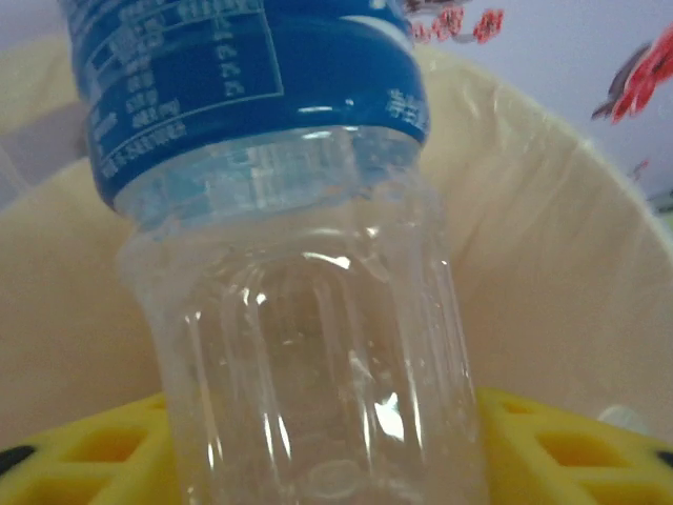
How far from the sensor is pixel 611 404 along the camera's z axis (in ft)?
0.450

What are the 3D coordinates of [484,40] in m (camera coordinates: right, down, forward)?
(0.101, -0.144, 0.279)

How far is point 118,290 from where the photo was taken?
0.831ft

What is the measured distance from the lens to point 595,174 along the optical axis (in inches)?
5.88

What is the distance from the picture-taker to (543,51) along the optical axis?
0.305 metres

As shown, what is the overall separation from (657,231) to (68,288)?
0.262m

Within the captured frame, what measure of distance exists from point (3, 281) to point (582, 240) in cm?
24.3

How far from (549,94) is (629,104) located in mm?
122

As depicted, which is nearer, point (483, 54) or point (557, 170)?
point (557, 170)

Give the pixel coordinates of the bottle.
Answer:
(306, 317)

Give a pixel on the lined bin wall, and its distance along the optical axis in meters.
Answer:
(547, 264), 0.171 meters

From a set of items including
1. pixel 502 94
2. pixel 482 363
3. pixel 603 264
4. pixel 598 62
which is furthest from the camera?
pixel 598 62

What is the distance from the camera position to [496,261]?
20.2cm

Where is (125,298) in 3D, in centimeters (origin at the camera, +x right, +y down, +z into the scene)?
(-13.5, 2.9, 26.2)

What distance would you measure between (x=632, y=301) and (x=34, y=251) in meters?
0.247

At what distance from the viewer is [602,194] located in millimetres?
147

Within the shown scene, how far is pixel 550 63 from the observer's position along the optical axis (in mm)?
319

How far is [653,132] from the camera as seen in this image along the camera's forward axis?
45.9 cm

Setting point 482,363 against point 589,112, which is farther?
point 589,112
